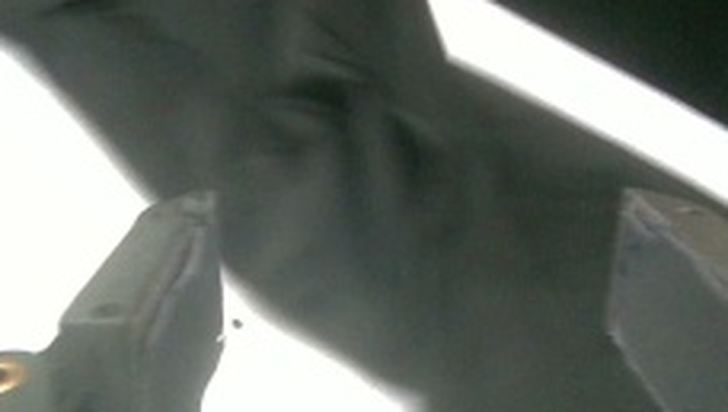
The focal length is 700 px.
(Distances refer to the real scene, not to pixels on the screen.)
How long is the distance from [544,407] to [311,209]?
0.365 ft

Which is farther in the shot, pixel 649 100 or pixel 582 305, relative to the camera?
pixel 649 100

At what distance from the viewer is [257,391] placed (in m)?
0.216

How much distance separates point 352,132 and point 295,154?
30 mm

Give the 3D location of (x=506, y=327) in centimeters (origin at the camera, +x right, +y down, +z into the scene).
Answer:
(5.3, 4.5, 26.0)

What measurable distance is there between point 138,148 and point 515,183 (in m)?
0.164

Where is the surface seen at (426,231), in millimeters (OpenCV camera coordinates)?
(25, 10, 280)

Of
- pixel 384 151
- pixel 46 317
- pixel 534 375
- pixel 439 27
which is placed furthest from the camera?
pixel 439 27

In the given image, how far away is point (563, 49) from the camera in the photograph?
41.6 cm

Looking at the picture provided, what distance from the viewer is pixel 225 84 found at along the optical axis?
30.5cm

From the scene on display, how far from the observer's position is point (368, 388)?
22.9 cm

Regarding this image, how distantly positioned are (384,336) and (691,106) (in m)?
0.259

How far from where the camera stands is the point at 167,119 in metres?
0.285

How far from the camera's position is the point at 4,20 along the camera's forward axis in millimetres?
297

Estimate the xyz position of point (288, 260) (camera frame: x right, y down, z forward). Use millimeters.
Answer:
(-28, 20, 253)

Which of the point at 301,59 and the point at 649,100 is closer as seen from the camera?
the point at 301,59

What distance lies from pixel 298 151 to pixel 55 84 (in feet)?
0.340

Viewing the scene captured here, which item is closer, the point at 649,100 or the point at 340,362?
the point at 340,362

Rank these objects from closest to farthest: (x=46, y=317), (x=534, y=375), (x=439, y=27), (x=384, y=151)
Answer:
(x=46, y=317) < (x=534, y=375) < (x=384, y=151) < (x=439, y=27)

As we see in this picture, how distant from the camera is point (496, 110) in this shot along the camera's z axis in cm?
35.0

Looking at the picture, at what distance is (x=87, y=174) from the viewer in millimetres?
256

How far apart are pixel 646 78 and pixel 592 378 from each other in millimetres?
225

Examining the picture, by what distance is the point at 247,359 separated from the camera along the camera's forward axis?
223mm
